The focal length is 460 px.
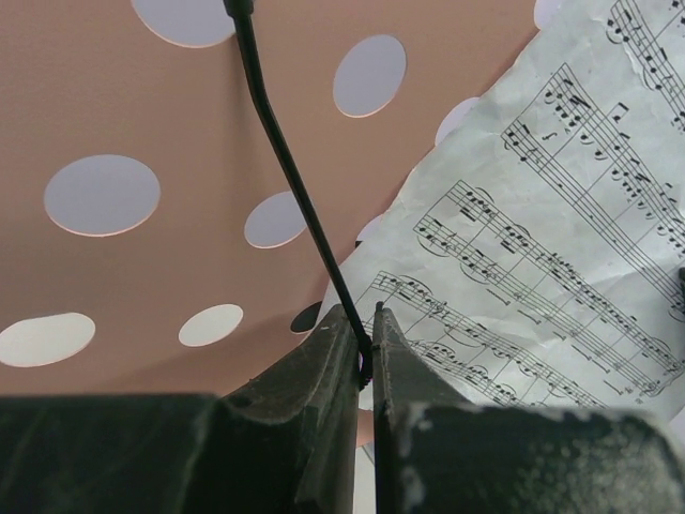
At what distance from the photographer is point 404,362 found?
0.09m

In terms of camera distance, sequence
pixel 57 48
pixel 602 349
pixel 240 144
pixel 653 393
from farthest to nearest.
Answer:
pixel 653 393, pixel 602 349, pixel 240 144, pixel 57 48

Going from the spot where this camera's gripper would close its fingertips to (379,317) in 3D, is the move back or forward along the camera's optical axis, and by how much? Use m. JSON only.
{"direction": "back", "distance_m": 0.022}

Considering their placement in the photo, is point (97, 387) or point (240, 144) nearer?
point (240, 144)

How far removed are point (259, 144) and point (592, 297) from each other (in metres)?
0.14

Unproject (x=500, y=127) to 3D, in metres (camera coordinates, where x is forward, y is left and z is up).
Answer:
(0.136, -0.048, 0.039)

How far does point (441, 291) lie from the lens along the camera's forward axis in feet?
0.53

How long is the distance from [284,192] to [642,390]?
0.652ft

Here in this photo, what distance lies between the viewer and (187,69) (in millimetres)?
94

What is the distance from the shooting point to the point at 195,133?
0.10 m

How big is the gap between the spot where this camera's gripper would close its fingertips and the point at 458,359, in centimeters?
5.3

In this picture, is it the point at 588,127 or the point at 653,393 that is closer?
the point at 588,127

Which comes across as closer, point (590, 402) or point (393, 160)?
point (393, 160)

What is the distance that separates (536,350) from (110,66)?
17.4 cm

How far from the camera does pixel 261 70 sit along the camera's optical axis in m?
0.10

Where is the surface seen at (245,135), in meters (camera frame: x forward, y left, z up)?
(0.109, 0.022, 0.028)

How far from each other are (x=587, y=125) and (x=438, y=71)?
0.176 ft

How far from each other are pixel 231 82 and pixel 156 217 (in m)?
0.04

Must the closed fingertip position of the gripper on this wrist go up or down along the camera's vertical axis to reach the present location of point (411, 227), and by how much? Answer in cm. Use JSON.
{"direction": "up", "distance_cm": 2.8}

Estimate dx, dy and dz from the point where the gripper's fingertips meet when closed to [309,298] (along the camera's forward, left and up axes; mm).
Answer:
(13, 18, 4)

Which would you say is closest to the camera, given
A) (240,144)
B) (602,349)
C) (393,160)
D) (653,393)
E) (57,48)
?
(57,48)

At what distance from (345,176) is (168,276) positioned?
5.5cm

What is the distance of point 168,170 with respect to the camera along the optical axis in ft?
0.35

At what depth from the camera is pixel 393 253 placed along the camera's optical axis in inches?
6.01

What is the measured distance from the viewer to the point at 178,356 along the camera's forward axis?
0.487 ft

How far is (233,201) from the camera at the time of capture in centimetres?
12.0

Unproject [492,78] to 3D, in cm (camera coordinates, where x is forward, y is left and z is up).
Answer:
(13.3, -4.4, 5.2)
